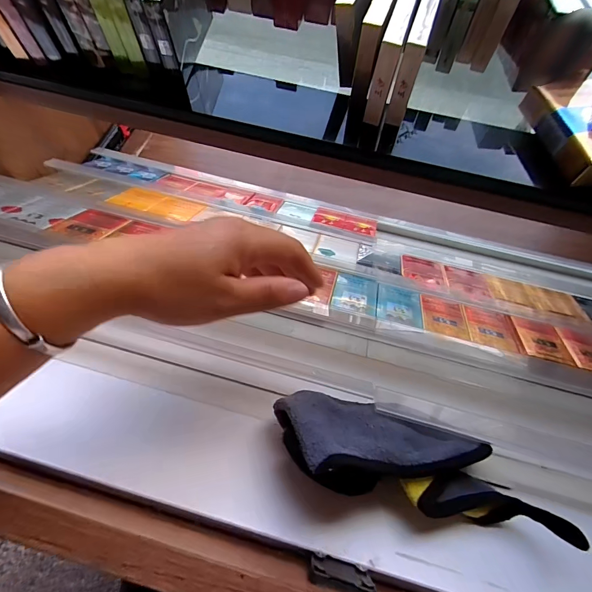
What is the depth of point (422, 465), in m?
0.20
